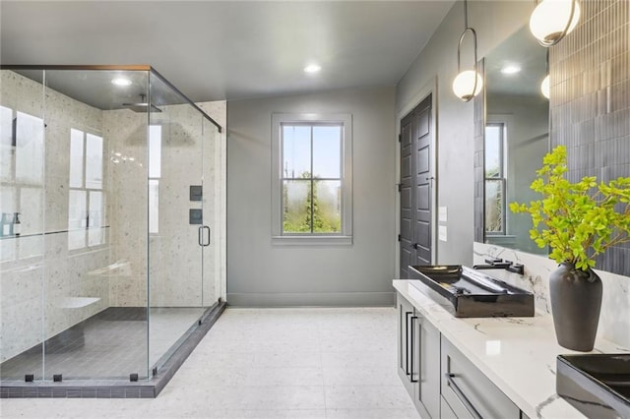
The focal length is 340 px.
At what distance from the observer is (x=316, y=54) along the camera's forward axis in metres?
3.22

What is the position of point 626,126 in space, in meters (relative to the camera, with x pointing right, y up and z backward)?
(1.13, 0.30, -1.21)

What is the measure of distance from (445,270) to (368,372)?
1.11m

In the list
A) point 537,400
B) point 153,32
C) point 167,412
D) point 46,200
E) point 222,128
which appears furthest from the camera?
point 222,128

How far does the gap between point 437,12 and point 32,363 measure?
4300 mm

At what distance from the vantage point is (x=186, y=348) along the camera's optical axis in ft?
9.93

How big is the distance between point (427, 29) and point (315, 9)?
1067 millimetres

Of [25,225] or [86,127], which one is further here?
[86,127]

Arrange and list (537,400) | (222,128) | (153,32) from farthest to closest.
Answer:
(222,128)
(153,32)
(537,400)

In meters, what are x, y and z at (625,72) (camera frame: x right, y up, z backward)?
(1.12, 0.50, -1.21)

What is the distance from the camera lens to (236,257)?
14.5ft

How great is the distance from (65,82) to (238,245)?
8.10 feet

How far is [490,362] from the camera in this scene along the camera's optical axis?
43.4 inches

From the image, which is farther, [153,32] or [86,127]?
[86,127]

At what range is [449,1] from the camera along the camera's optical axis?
2.50 metres

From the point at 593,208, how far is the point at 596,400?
612 mm

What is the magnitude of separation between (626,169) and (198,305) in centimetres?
388

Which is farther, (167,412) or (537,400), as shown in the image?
(167,412)

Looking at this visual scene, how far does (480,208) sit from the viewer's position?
86.4 inches

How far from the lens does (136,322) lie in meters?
3.54

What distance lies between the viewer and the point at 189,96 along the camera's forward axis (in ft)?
13.6

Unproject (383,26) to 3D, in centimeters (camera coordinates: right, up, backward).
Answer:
(57, 153, -279)

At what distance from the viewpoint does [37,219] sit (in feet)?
10.2
